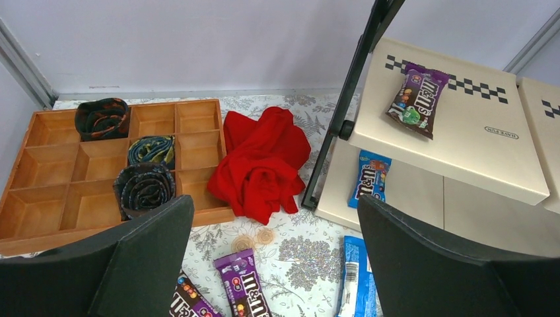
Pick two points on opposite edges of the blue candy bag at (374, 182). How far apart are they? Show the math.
Physical size: about 5.1 cm
Edges: (357, 178), (384, 185)
Size in pixels = sqrt((384 - 357)^2 + (185 - 178)^2) = 28 px
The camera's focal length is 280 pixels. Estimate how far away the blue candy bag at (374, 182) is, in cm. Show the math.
Distance = focal length * physical size / size in pixels = 280 * 5.1 / 28 = 51.0 cm
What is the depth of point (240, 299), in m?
0.41
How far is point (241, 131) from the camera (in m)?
0.60
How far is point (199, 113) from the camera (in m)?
0.62
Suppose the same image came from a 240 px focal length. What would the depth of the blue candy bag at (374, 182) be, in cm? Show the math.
Distance = focal length * physical size / size in pixels = 240 * 5.1 / 28 = 43.7 cm
